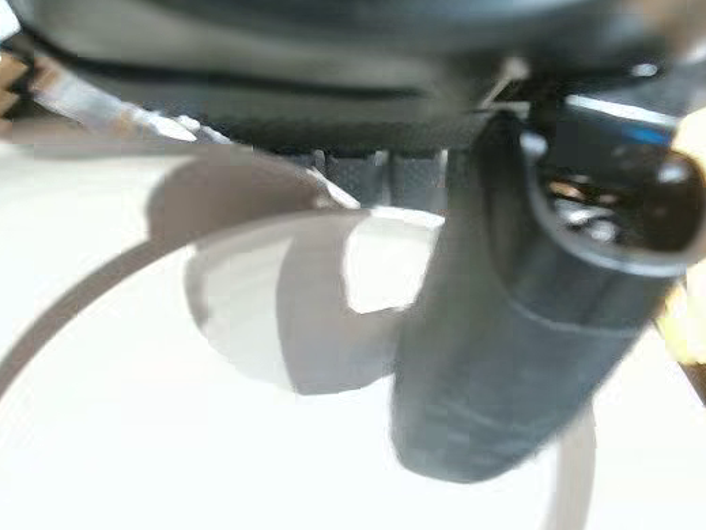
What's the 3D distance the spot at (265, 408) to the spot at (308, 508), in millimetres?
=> 33 millimetres
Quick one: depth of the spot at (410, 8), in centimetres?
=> 4.3 centimetres
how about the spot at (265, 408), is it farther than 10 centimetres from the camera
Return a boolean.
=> true
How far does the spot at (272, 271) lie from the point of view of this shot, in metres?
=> 0.136 metres
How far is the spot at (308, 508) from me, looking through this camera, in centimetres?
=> 12.7 centimetres
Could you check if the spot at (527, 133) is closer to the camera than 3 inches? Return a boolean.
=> true
